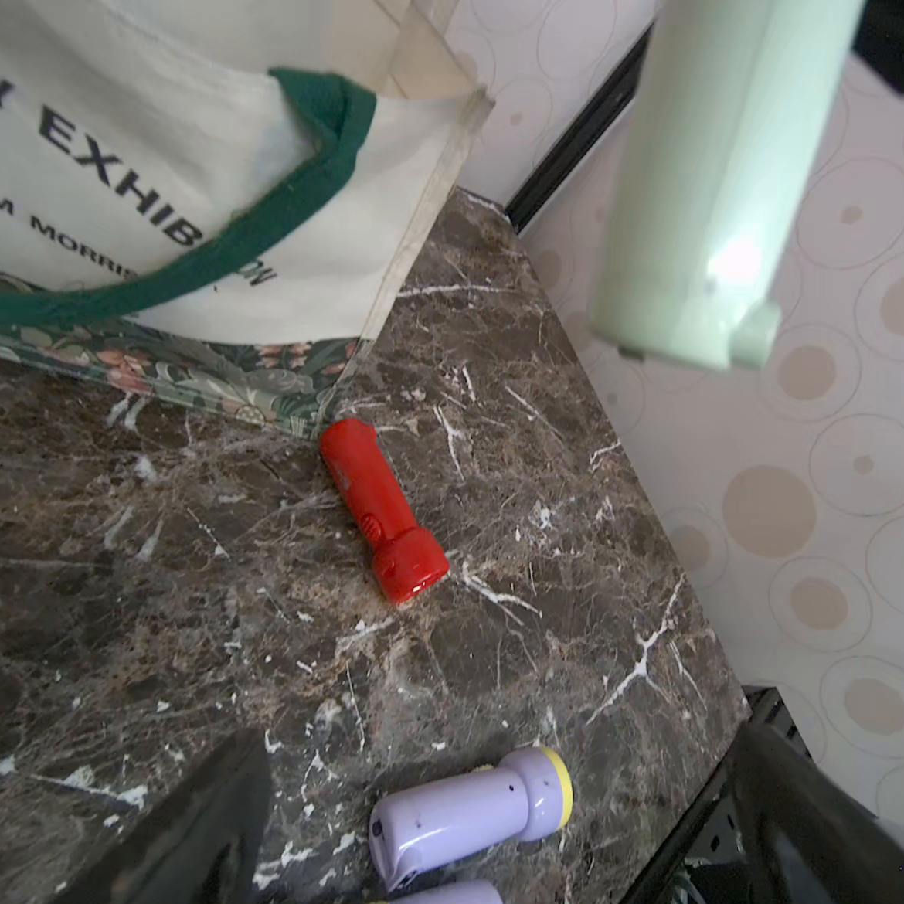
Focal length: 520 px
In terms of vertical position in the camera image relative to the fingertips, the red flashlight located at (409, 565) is further up.
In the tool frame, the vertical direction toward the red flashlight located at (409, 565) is down.
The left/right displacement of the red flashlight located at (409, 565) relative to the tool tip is 0.055 m left.
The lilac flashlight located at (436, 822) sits 0.217 m from the gripper's fingertips.
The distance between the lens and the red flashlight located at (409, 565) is 0.328 m.
